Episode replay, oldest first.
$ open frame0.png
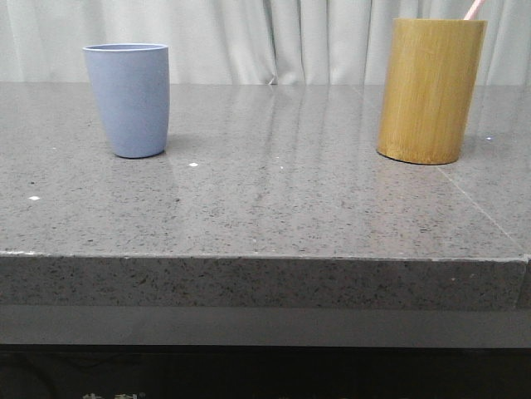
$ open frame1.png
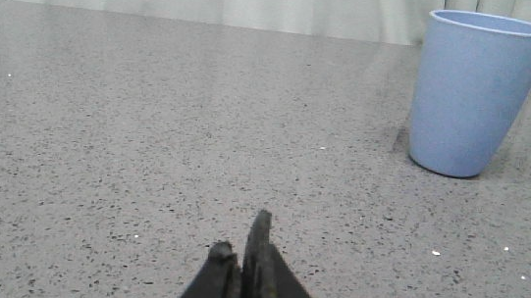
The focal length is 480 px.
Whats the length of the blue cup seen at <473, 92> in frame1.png 4.8 inches
